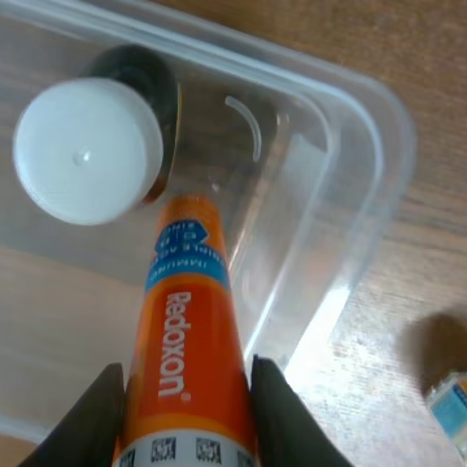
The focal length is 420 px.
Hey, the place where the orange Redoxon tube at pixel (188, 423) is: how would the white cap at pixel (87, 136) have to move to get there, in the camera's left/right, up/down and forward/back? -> Right: 2.0 centimeters, down: 5.2 centimeters and back: 1.2 centimeters
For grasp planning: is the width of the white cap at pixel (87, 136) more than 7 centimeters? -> Nope
